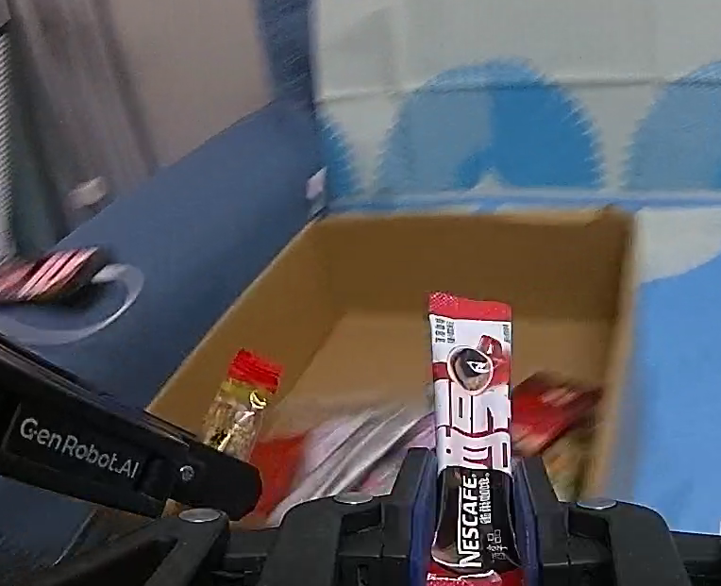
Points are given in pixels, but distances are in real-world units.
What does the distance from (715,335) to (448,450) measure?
49.0 cm

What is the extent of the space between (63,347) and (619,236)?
17.39 inches

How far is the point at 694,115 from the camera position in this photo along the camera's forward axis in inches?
26.95

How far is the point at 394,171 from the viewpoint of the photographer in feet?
2.793

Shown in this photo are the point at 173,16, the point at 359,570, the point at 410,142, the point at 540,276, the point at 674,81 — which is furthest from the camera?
the point at 173,16

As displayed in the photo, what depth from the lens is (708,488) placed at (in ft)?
1.379

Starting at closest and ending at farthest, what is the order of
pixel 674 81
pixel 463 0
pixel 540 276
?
pixel 540 276 → pixel 674 81 → pixel 463 0

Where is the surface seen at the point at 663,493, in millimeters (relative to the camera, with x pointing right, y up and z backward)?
(200, -136, -429)

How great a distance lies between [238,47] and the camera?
111.7 centimetres

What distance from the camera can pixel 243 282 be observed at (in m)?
0.704

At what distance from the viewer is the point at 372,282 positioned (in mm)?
643

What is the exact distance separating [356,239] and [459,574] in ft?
1.672

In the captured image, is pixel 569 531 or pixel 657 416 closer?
pixel 569 531

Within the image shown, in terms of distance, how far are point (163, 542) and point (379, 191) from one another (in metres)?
0.793

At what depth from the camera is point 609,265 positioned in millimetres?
537

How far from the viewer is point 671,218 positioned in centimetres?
71.0

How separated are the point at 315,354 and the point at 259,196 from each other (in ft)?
0.740

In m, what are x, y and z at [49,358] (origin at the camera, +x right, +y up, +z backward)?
(-0.246, -0.049, -0.515)

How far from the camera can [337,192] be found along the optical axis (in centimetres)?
87.2

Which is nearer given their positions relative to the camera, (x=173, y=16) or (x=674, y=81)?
(x=674, y=81)

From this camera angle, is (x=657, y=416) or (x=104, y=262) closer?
(x=657, y=416)

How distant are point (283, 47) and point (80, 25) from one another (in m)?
0.469

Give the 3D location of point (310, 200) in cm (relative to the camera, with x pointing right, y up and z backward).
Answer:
(-6.1, 10.9, -83.1)
